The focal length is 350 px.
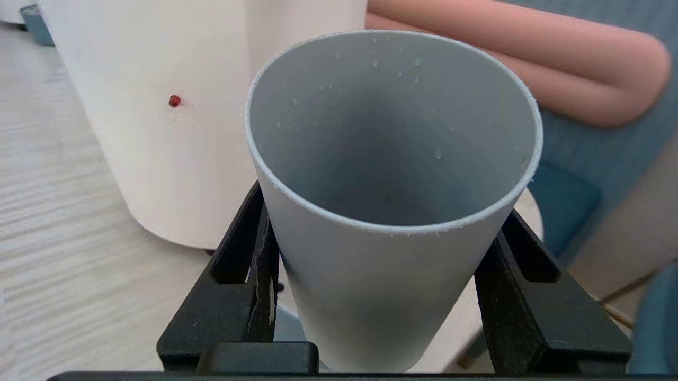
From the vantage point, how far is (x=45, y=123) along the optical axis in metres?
0.481

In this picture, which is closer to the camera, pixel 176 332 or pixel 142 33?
pixel 176 332

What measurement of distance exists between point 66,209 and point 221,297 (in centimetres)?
35.6

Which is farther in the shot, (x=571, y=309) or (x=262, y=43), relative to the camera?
(x=262, y=43)

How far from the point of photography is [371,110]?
0.119 m

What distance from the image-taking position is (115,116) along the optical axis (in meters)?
0.203

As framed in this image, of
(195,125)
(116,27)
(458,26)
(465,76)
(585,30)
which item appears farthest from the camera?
(458,26)

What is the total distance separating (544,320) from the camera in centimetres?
7.4

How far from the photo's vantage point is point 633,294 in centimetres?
97.9

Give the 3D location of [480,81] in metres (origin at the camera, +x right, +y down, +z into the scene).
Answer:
(0.040, -0.032, 0.095)

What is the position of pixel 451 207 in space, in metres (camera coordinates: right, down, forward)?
(0.041, 0.004, 0.126)

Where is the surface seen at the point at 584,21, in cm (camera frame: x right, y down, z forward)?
(59.6, -42.0, 82.5)

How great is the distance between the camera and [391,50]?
0.103m

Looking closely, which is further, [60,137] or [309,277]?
[60,137]

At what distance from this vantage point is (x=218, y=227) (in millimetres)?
256

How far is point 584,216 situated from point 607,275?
33.8 centimetres

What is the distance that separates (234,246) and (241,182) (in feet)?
0.461

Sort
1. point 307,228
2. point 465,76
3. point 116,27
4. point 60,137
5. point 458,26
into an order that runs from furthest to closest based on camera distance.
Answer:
point 458,26, point 60,137, point 116,27, point 465,76, point 307,228

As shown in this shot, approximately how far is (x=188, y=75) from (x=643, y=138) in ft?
3.493

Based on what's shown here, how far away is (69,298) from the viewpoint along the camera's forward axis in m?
0.262

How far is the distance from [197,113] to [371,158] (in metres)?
0.115

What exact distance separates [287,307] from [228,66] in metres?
0.145

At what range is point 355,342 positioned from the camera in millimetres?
108
